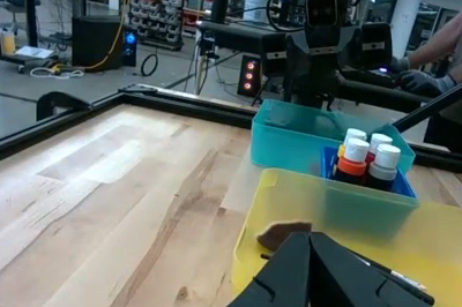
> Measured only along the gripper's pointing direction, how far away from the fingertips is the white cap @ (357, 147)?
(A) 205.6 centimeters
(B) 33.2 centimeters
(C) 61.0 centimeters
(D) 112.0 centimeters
B
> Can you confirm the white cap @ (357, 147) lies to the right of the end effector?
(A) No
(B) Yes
B
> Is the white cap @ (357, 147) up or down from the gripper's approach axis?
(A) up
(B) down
B
